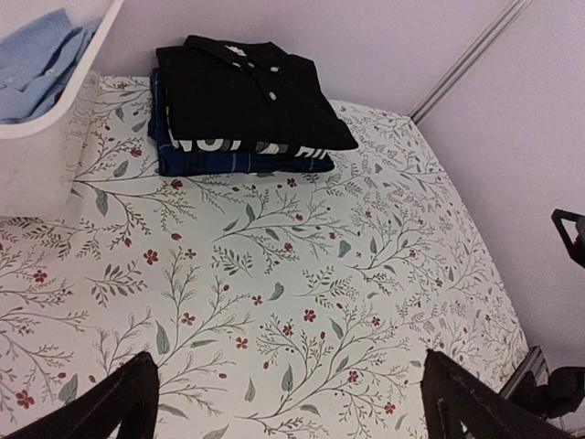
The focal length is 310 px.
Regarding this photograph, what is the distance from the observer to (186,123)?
0.310 m

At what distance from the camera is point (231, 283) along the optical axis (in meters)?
0.344

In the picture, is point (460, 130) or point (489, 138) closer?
point (489, 138)

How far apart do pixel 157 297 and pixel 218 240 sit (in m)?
0.102

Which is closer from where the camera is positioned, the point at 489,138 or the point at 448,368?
the point at 448,368

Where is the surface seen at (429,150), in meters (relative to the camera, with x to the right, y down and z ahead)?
(0.371, -0.172, 0.762)

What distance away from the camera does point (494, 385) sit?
43.7cm

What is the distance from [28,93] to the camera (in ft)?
0.664

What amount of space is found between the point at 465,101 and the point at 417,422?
30.28 inches

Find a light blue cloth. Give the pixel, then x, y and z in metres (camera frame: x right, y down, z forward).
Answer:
(37,64), at (-0.308, -0.184, 0.262)

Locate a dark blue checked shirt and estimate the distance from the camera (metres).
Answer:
[201, 163], 0.383 metres

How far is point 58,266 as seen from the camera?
0.261 metres

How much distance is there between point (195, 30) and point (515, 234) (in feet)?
2.662

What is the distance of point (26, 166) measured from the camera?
0.186 metres

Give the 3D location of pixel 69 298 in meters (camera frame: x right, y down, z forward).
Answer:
(-0.221, 0.084, 0.251)

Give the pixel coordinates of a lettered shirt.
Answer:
[219,145]

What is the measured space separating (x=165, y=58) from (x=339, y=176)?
0.336m

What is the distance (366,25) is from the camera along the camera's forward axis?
524 mm

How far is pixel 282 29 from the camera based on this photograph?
1.592 ft

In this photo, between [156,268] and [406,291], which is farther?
[406,291]
